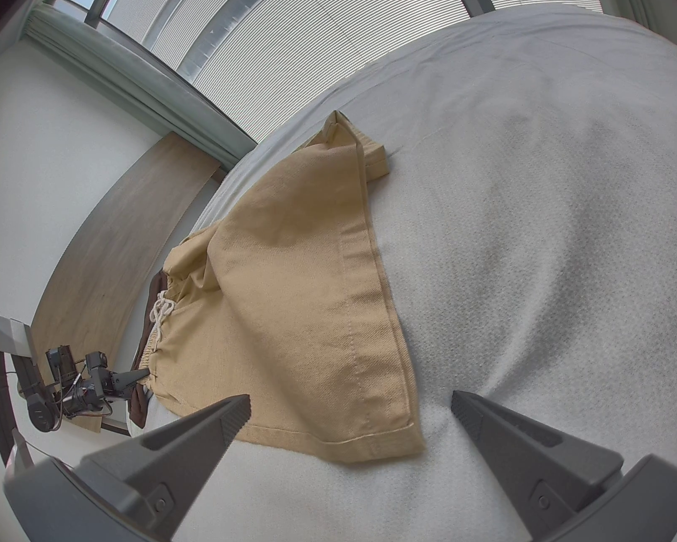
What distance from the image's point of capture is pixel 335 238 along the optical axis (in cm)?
14.4

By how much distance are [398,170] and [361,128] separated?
5.65 inches

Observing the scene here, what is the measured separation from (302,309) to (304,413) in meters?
0.054

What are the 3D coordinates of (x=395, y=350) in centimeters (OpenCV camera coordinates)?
(2.5, 3.5, 8.9)

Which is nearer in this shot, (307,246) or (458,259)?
(458,259)

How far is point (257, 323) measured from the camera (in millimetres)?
121

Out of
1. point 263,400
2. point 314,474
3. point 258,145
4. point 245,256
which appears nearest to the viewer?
point 314,474

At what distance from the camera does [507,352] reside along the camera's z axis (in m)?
0.062

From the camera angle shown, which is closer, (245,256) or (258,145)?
(245,256)

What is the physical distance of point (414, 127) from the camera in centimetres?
17.4

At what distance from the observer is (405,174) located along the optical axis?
0.148 meters

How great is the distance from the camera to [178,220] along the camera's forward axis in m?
0.953

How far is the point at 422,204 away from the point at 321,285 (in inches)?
3.07

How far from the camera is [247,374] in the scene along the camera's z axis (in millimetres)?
147

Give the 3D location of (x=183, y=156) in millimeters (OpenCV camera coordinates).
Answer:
(-900, -673, 1036)

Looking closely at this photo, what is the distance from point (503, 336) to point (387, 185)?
0.127 m

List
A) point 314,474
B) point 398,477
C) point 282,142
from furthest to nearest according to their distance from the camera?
point 282,142 → point 314,474 → point 398,477

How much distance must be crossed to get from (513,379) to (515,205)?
0.079 m

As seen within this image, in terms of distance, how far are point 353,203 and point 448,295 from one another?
0.092 meters

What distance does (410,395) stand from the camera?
3.04 inches

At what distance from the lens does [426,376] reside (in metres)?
0.078

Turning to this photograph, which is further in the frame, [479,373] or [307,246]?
[307,246]

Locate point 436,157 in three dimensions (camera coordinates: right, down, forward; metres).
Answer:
(0.068, -0.081, 0.136)
